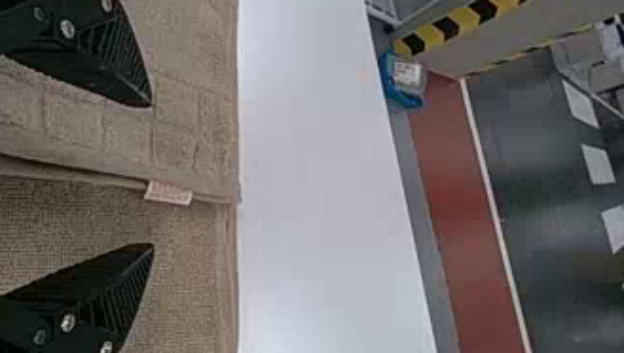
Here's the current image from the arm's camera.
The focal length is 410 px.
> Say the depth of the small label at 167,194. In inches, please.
I'd say 9.4 inches.
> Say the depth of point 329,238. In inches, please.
I'd say 14.0 inches.
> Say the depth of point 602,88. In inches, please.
I'd say 276.8 inches.
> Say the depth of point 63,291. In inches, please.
I'd say 5.5 inches.
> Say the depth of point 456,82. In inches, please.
I'd say 113.7 inches.
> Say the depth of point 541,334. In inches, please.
I'd say 115.3 inches.
